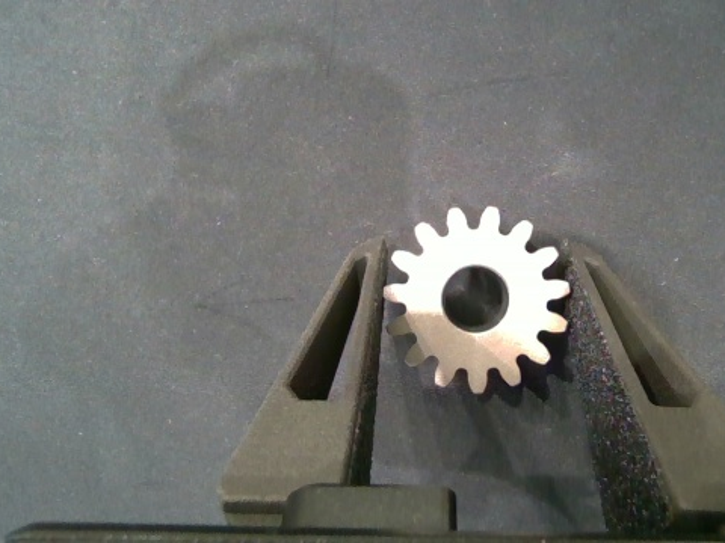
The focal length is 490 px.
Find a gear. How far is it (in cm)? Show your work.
Location: (476, 334)
Opposite edges: (402, 303), (564, 296)
Apparent size = sqrt((564 - 402)^2 + (303 - 296)^2) = 162 px
Physical size ≈ 3.7 cm
Depth = focal length * physical size / apparent size = 490 * 3.7 / 162 = 11.2 cm
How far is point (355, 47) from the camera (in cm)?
13.9
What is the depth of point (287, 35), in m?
0.139
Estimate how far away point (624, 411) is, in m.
0.081
